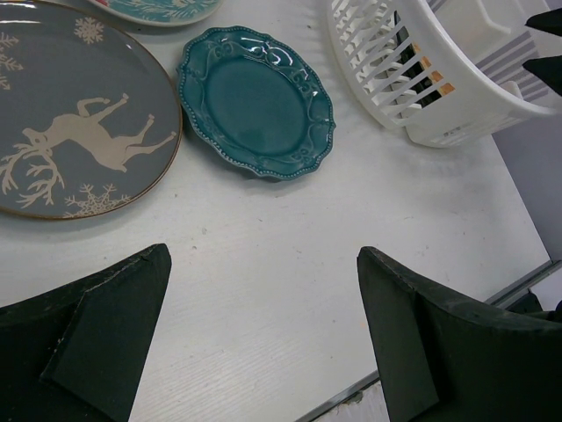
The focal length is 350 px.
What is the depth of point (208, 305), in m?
0.326
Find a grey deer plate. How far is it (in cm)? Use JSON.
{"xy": [71, 141], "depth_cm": 30.6}
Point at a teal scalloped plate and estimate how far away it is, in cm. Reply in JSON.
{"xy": [256, 100], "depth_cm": 42.4}
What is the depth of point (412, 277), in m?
0.104
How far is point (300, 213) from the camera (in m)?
0.409
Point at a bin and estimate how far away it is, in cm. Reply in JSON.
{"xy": [413, 88], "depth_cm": 46.6}
